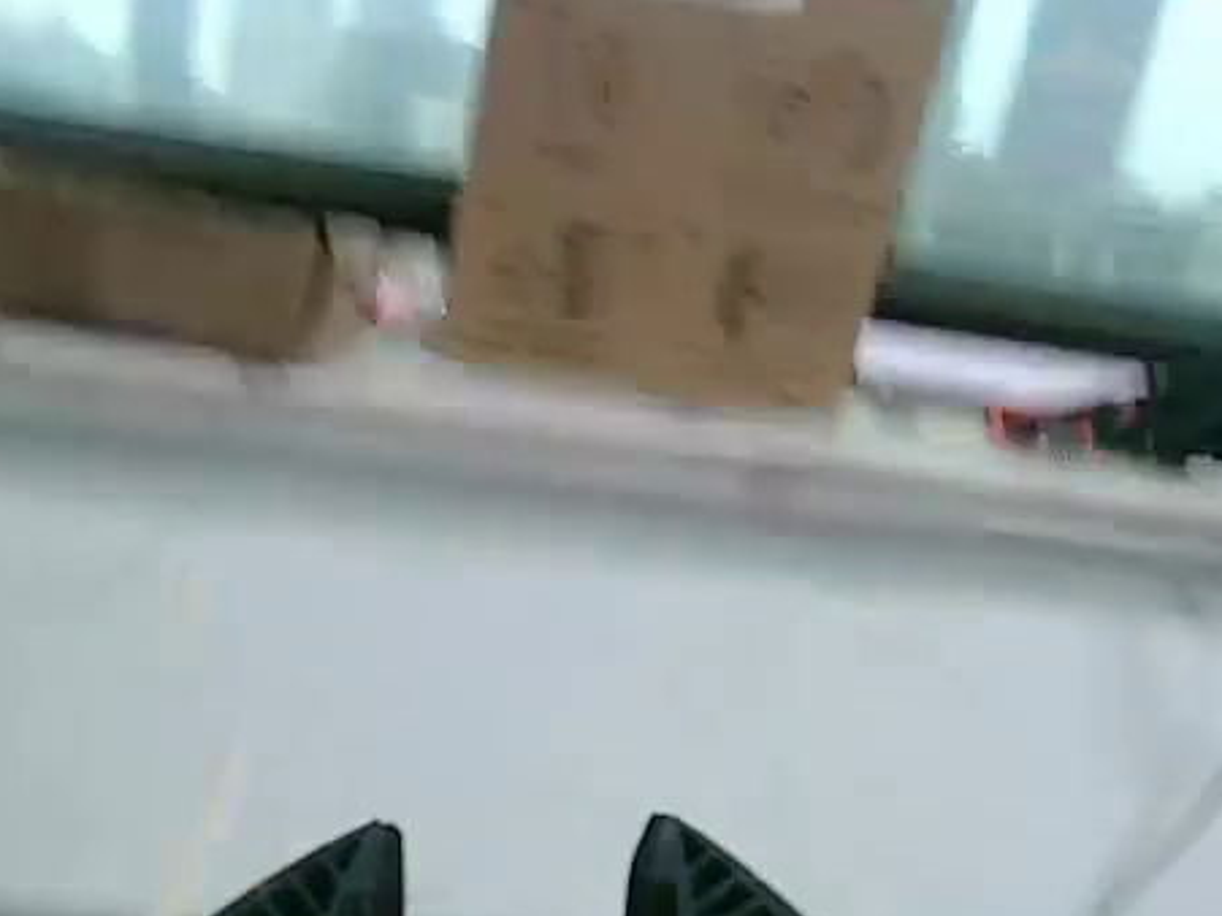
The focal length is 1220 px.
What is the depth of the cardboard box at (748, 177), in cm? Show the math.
Real span: about 16.7 cm
Edge pixels: (475, 125), (898, 207)
Span in pixels = sqrt((898 - 475)^2 + (207 - 125)^2) = 431 px
Distance = focal length * real span / span in pixels = 1220 * 16.7 / 431 = 47.3 cm
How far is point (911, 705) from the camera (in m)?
0.557
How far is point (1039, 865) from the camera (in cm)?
59.5
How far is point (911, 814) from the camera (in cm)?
57.8
